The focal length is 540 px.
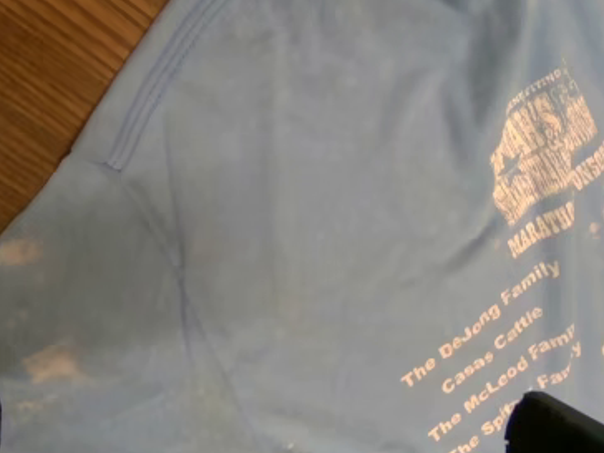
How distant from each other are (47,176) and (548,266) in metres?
0.27

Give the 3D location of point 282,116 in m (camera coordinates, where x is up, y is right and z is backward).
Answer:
(0.051, -0.009, -0.250)

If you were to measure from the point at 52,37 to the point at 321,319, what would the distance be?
0.18 metres

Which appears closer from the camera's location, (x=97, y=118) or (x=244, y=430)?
(x=97, y=118)

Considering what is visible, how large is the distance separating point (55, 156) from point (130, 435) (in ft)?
0.44

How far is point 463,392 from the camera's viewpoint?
0.31 meters

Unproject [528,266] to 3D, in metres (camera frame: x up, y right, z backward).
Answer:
(-0.022, 0.125, -0.309)

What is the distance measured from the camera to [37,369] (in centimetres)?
23.3

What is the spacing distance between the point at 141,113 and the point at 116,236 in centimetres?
5.6

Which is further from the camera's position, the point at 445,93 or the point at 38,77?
the point at 445,93

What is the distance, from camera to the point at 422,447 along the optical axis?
305 millimetres

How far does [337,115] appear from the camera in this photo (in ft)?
0.85

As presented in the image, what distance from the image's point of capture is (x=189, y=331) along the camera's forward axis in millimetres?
253

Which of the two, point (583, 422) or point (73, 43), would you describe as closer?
point (583, 422)

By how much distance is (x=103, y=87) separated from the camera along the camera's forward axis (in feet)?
0.74

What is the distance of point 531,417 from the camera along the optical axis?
9.3 centimetres

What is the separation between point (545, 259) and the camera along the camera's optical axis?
12.27 inches

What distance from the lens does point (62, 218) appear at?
227mm

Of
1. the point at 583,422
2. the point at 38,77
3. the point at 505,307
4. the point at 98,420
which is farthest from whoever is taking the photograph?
the point at 505,307

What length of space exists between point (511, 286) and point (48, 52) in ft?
0.86

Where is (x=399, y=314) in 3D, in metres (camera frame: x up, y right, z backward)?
(-0.046, 0.050, -0.288)

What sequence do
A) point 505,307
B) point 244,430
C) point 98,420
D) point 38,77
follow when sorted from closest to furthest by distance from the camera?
point 38,77 → point 98,420 → point 244,430 → point 505,307

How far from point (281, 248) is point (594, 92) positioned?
0.20 m
